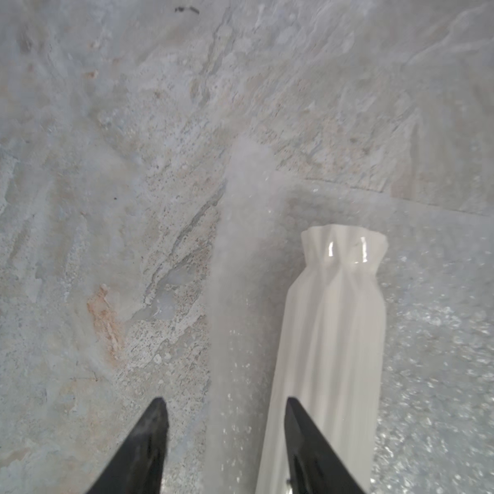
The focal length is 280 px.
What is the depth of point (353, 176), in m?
0.226
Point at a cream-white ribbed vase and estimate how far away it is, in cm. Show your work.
Position in the image: (329, 362)
Edges: (277, 357), (381, 368)
Span in the image = √((381 - 277)² + (368 - 357)²) = 105 px
True span ≈ 6.2 cm
Distance = focal length · true span / span in the image = 280 · 6.2 / 105 = 16.5 cm
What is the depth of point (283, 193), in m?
0.224
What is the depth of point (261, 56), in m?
0.247
